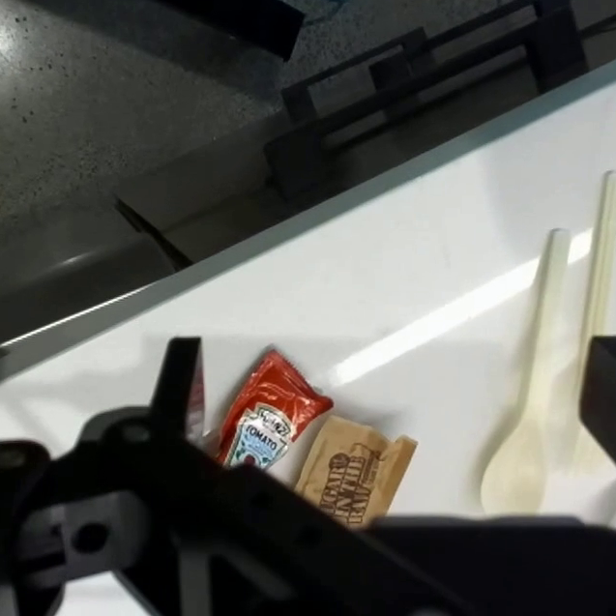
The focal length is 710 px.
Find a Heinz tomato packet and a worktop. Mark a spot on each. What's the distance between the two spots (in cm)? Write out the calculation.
Heinz tomato packet: at (272, 412), depth ≈ 31.4 cm
Worktop: at (395, 278), depth ≈ 32.6 cm
Difference across the image ≈ 8.2 cm
Depth difference = 32.6 - 31.4 = 1.2 cm
Distance = sqrt(difference across the image^2 + depth difference^2) = sqrt(8.2^2 + 1.2^2) = 8.3 cm
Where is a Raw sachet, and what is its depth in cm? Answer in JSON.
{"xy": [355, 475], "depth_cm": 33.0}
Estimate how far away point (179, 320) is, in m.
0.30
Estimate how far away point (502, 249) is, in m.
0.34
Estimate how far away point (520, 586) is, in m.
0.09
